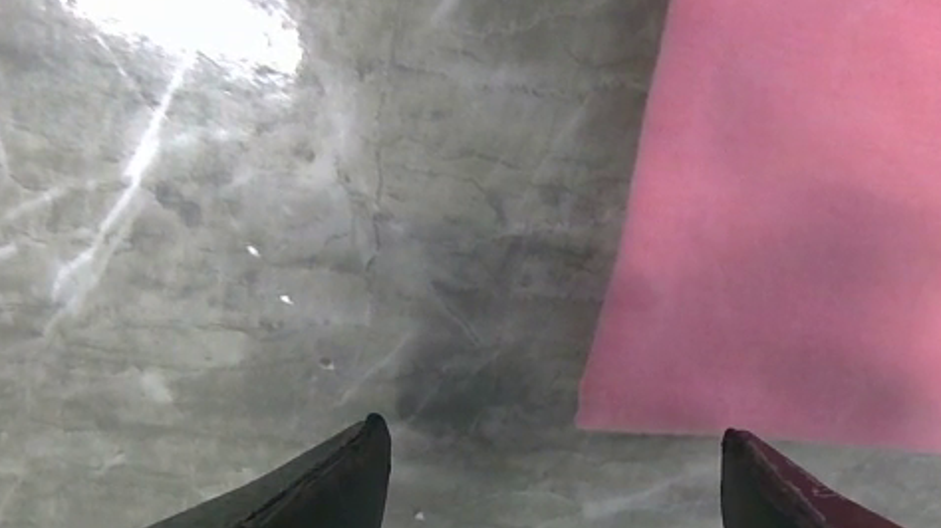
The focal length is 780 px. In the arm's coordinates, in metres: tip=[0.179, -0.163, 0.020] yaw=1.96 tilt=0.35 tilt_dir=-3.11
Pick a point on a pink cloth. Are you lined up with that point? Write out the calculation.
Pink cloth: at (924, 227)
Spot straight below the gripper: (546, 399)
Gap right in the picture ~ 0.071 m
Gap up in the picture ~ 0.038 m
Picture right, in the arm's axes = (cos(yaw), sin(yaw)) = (cos(1.96), sin(1.96)) = (-0.379, 0.925)
Picture up, in the arm's axes = (-sin(yaw), cos(yaw)) = (-0.925, -0.379)
Move = gap right * picture right + gap up * picture up = 0.071 * (-0.379, 0.925) + 0.038 * (-0.925, -0.379) = (-0.062, 0.051) m
Target = tip + move = (0.179, -0.163) + (-0.062, 0.051) = (0.117, -0.112) m
Distance to move = sqrt((-0.062)**2 + 0.051**2) = 0.080 m
Lined up (within 0.02 m)? 0.080 >= 0.02, so no
